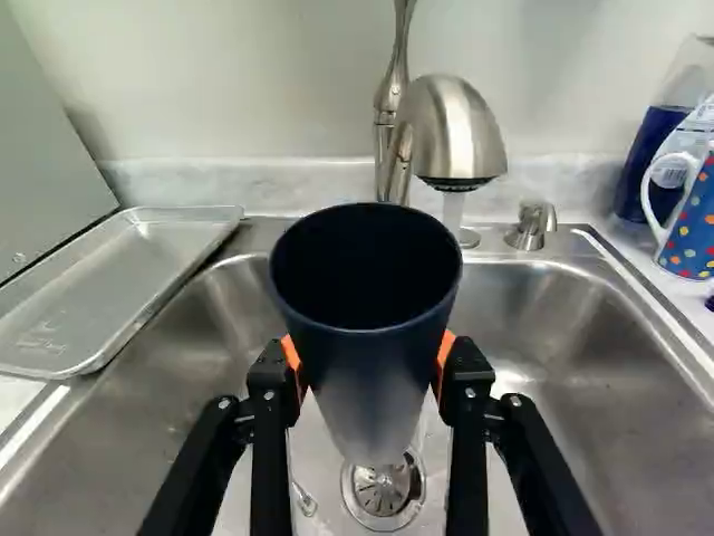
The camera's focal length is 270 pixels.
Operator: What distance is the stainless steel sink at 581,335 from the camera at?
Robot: 336 mm.
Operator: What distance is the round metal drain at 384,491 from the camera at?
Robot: 345 mm.
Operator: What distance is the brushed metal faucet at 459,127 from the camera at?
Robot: 139 mm.
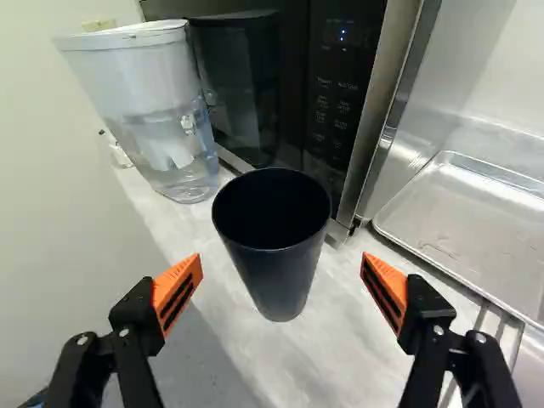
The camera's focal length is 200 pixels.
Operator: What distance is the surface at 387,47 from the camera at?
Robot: 132 mm.
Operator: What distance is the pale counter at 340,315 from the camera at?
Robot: 248 mm.
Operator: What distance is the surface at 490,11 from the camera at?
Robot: 202 mm.
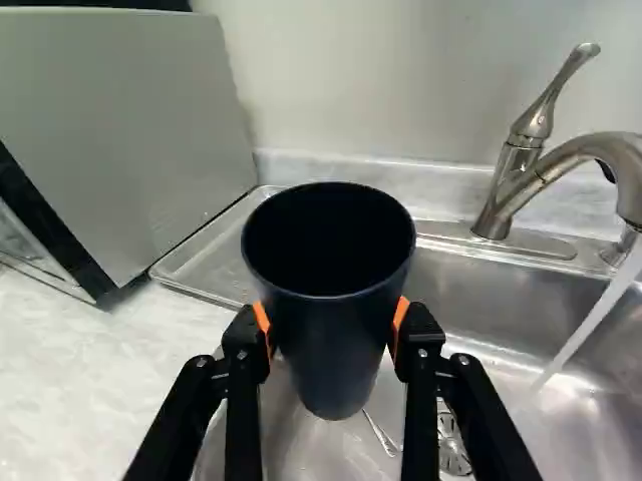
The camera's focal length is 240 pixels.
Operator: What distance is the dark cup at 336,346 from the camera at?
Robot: 108 mm.
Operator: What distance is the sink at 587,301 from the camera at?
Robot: 352 mm.
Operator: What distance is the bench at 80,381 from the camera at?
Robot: 256 mm.
